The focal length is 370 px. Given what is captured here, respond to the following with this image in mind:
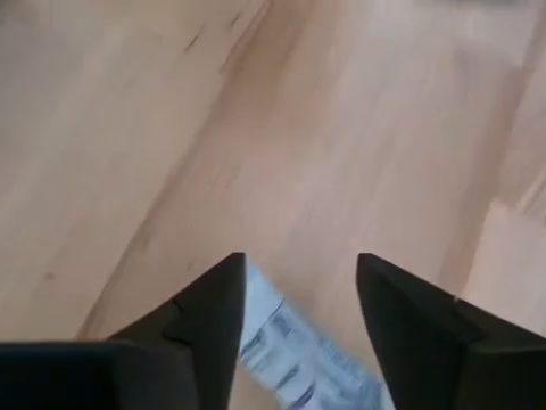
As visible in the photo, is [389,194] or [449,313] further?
[389,194]

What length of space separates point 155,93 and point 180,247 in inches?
2.45

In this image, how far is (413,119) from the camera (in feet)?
0.573

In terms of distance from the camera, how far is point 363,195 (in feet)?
0.526

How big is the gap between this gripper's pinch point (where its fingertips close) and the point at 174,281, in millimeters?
53

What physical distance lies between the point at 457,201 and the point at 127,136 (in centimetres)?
14.7

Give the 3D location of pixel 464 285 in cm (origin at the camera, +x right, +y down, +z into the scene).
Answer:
(8.5, 3.6, 16.3)

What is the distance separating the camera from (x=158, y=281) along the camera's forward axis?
13.4 centimetres

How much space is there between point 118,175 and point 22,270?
45 mm

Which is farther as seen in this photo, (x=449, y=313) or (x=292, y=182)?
(x=292, y=182)

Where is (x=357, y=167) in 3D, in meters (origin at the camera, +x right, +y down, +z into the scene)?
(0.037, -0.016, 0.162)

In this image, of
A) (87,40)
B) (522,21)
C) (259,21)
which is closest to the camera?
(87,40)

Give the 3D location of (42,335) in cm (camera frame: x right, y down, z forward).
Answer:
(-7.7, 4.4, 12.2)

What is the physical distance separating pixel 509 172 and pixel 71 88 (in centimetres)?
20.1

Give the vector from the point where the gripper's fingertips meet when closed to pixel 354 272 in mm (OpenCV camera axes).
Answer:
(24, 8, 43)

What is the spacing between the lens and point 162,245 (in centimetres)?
13.6

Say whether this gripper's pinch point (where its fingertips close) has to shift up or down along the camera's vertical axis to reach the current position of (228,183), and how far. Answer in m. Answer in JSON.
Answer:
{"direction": "up", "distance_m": 0.029}

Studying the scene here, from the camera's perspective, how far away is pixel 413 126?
0.570ft

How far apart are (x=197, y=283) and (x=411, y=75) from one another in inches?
5.94

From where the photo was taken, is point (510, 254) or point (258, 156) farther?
point (510, 254)

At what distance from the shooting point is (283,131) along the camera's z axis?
157 mm

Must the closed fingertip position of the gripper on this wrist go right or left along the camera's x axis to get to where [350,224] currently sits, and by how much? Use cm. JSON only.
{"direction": "right", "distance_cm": 2.4}

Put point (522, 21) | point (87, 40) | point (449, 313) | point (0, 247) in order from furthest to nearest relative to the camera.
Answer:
point (522, 21), point (87, 40), point (0, 247), point (449, 313)

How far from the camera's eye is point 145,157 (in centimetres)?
14.1

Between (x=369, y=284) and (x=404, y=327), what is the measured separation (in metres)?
0.019

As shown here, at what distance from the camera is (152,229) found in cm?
13.7

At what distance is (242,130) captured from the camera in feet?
0.502
